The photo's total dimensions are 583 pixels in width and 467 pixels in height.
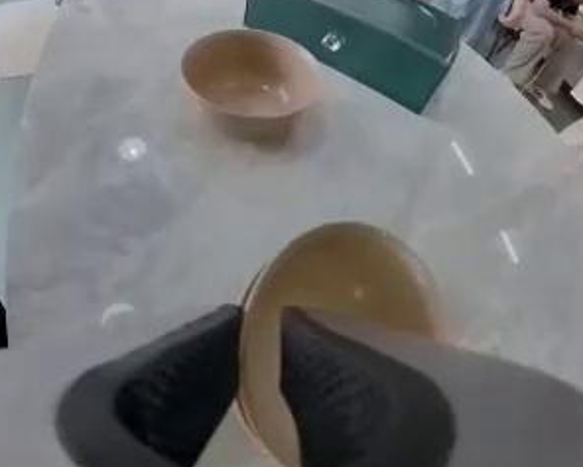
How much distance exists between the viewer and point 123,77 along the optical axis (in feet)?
0.813

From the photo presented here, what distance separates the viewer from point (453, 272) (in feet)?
0.819

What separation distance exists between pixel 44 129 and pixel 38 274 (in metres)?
0.139

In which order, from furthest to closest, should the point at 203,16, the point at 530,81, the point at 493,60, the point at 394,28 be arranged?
the point at 493,60, the point at 530,81, the point at 203,16, the point at 394,28

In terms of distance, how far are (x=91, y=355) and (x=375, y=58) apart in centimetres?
36.5

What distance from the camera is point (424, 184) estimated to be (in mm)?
280

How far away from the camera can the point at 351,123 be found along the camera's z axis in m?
0.288

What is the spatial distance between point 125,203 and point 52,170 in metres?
0.075

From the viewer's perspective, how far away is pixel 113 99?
0.235 meters

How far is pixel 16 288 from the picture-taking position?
0.527 ft

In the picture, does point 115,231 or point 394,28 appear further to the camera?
point 394,28

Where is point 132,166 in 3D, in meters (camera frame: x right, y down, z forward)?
(-0.128, -0.050, 0.216)

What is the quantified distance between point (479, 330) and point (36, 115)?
0.442 metres

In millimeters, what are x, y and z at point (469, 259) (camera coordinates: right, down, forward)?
(162, 29, 259)

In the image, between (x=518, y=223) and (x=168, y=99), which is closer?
(x=168, y=99)

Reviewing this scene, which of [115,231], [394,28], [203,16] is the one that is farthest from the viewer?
[203,16]

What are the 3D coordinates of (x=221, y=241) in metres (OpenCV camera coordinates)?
(-0.050, 0.007, 0.213)

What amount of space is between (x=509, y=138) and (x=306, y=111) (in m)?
0.299

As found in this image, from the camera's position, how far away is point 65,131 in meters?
0.211

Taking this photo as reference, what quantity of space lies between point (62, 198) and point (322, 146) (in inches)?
8.94

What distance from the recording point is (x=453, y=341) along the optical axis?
22.6 cm

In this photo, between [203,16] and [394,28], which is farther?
[203,16]

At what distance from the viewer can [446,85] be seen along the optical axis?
36.7 cm
